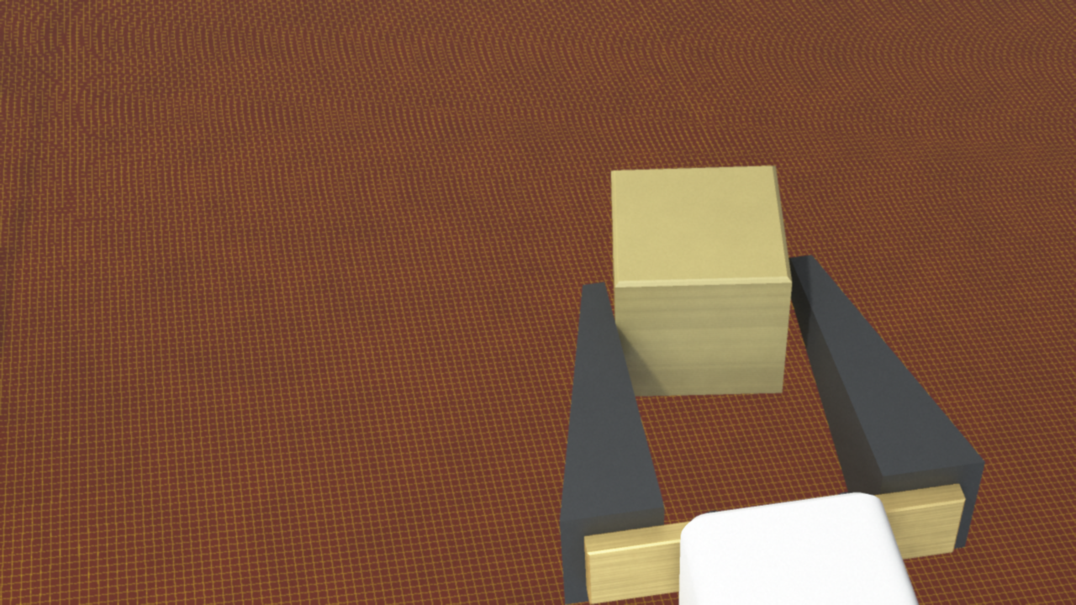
<question>is the cube at (701, 280) nearer to camera compared to the spot at pixel (448, 213)
Return a boolean.</question>
<answer>true</answer>
<question>The spot at pixel (827, 291) — depth? Round it. Tell me briefly.</question>
<answer>The depth of the spot at pixel (827, 291) is 0.5 m.</answer>
<question>Say which is more distant from the camera: the spot at pixel (694, 334) or the spot at pixel (836, 267). Use a full sentence.</question>
<answer>Out of the spot at pixel (694, 334) and the spot at pixel (836, 267), the one further from the camera is the spot at pixel (836, 267).</answer>
<question>Depth reading at the spot at pixel (926, 324)? Round it. Use a full sentence.</question>
<answer>The range from the camera to the spot at pixel (926, 324) is 1.9 m.</answer>
<question>Estimate the true distance between the cube at (701, 280) and the spot at pixel (926, 324). Round it. Use a full sentence.</question>
<answer>The straight-line distance between the cube at (701, 280) and the spot at pixel (926, 324) is 1.5 m.</answer>
<question>What's the depth of the spot at pixel (569, 304) in this frame? Round it. Use a full sentence.</question>
<answer>Looking through the camera, the spot at pixel (569, 304) is about 1.9 m away.</answer>
<question>Give the 3D distance separating the spot at pixel (569, 304) and the spot at pixel (694, 334). Round it. Use a full sentence.</question>
<answer>Measured in 3D, the distance from the spot at pixel (569, 304) to the spot at pixel (694, 334) is 1.5 m.</answer>
